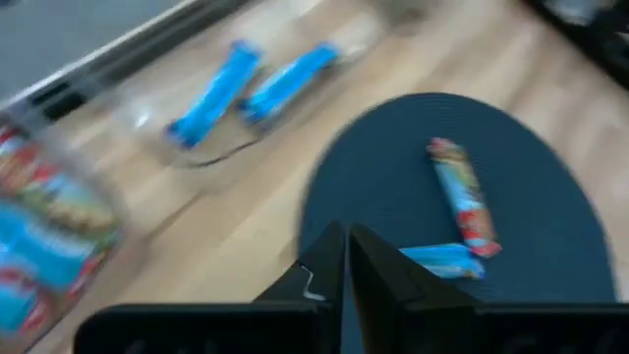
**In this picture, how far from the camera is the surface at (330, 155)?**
0.333 m.

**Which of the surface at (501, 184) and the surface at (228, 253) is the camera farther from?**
The surface at (501, 184).

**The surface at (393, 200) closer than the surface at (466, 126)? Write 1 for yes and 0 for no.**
1

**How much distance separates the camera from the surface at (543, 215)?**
0.374 m.

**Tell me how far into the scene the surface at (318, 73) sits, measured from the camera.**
0.352 m.

